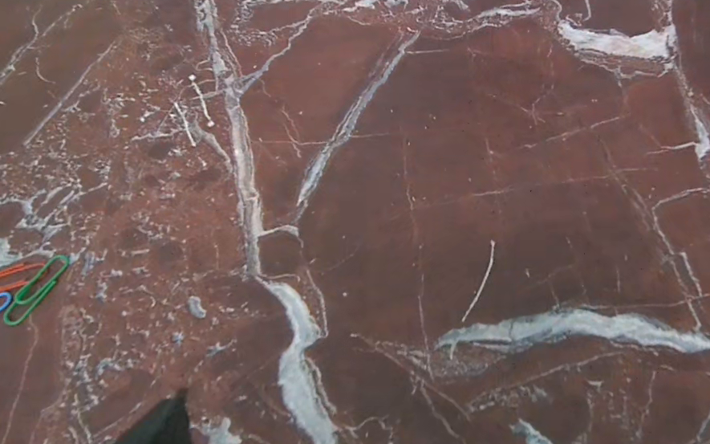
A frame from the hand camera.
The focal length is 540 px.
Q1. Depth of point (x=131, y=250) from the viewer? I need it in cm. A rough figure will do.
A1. 25 cm

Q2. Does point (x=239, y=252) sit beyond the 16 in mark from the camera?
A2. No

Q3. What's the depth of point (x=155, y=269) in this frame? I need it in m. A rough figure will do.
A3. 0.25 m

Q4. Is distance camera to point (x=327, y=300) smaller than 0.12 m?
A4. No

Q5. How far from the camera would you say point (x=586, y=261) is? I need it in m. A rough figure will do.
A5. 0.22 m

